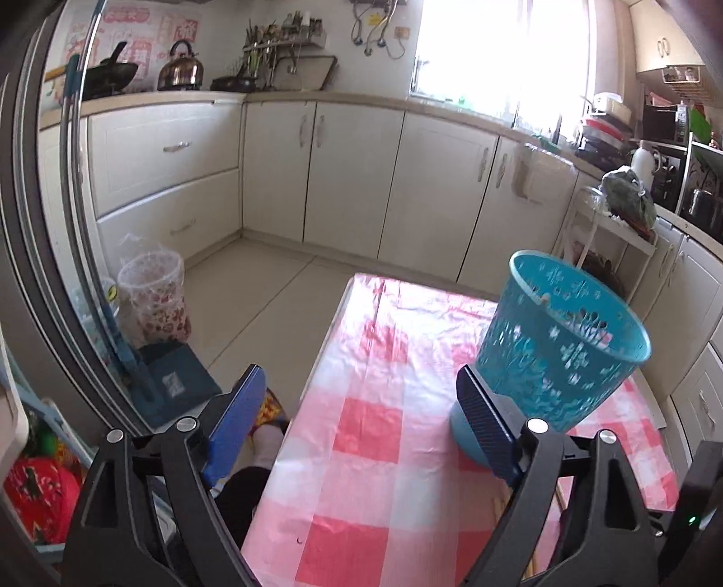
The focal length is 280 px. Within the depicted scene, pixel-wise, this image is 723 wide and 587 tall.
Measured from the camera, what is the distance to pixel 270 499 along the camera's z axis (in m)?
0.15

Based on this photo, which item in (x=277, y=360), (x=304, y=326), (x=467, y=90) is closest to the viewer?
(x=277, y=360)

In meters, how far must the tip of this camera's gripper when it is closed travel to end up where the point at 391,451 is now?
0.12

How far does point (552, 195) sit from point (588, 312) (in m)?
0.85

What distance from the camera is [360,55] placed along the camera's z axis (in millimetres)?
1170

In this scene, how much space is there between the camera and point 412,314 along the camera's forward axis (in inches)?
13.98

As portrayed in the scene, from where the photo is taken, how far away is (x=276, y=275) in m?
1.16

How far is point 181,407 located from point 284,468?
585 millimetres

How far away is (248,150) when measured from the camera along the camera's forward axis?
1120 mm

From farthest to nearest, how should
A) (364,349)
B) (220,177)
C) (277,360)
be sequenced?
(220,177) > (277,360) > (364,349)

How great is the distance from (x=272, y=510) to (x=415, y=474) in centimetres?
11.4

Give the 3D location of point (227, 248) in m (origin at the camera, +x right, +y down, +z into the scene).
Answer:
(-0.667, -0.226, 1.281)

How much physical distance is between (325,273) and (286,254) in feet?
0.79

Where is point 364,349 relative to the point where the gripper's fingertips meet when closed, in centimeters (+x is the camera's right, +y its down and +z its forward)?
(0.5, 2.5, 16.0)

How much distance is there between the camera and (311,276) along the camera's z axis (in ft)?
3.92

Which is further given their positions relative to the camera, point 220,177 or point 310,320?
point 220,177

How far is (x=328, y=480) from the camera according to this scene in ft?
0.56

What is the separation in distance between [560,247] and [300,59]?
1.71m

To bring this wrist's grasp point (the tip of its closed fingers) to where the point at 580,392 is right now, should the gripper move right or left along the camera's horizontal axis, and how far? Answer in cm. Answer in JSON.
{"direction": "right", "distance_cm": 12.9}

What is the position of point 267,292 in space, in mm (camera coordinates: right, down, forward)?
(-366, -2, 1062)

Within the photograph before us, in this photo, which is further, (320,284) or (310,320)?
(320,284)

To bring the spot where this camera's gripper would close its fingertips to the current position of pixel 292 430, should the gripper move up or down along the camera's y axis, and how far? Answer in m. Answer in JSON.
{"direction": "down", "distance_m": 0.074}

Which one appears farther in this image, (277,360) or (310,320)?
(310,320)

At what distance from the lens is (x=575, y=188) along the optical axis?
802mm

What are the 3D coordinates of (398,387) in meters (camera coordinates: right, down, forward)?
(0.038, 0.092, 0.258)

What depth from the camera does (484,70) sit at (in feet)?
3.53

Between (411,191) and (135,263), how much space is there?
1035 millimetres
